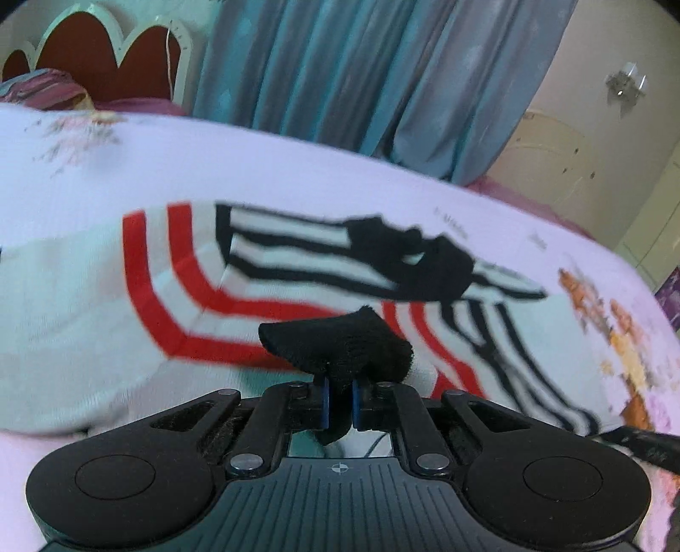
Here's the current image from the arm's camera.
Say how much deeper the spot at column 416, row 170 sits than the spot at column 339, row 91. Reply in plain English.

Depth-wise, the spot at column 416, row 170 exceeds the spot at column 339, row 91 by 19.7 cm.

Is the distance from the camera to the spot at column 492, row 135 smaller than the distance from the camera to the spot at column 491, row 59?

No.

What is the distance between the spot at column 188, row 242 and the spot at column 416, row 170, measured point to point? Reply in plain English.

The real-world distance between the spot at column 188, row 242 and the spot at column 416, row 170 is approximately 137.4 cm.

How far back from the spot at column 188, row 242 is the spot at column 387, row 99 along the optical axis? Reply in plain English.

From the camera, the spot at column 387, row 99 is more distant than the spot at column 188, row 242 by 99.1 cm.

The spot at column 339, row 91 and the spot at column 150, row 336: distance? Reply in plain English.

The distance from the spot at column 339, row 91 to the spot at column 150, row 336 is 137.7 cm.

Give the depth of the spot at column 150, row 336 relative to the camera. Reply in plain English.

The spot at column 150, row 336 sits 15.7 cm from the camera.

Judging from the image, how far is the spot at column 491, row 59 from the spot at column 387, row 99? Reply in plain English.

The distance from the spot at column 491, row 59 to the spot at column 387, row 99 is 55.9 cm.

